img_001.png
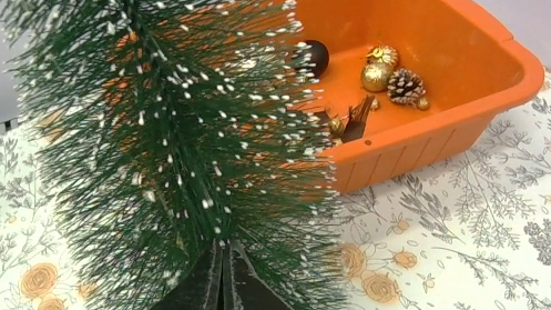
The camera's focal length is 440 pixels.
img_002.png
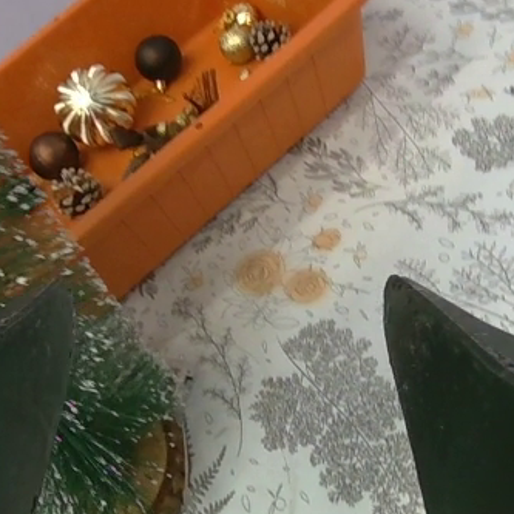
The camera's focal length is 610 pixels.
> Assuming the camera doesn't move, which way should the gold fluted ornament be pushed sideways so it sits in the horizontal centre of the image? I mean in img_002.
right
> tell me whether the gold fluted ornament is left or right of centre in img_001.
right
